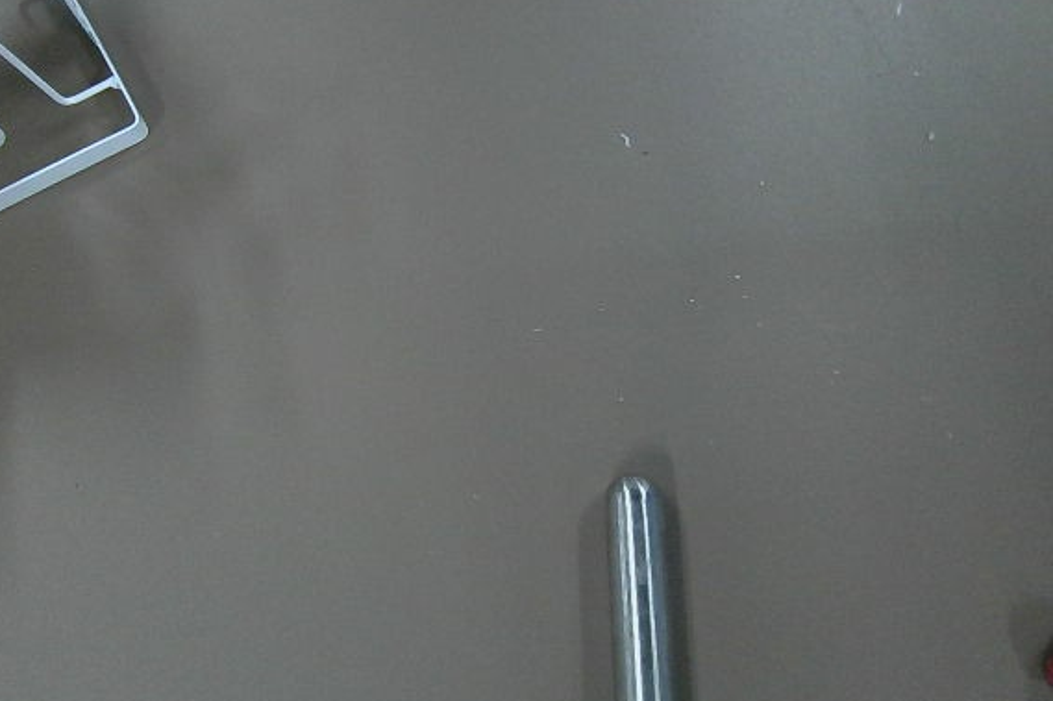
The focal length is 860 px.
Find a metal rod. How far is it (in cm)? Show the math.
Location: (635, 504)
Edge pixels: (615, 612), (668, 609)
Size in pixels = √((668 − 615)² + (612 − 609)²) = 53 px
Actual size ≈ 2.2 cm
Distance from the camera = focal length × actual size ÷ size in pixels = 860 × 2.2 ÷ 53 = 35.7 cm
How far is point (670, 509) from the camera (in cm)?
37.9
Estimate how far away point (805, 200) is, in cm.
41.4
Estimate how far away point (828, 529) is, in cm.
38.1
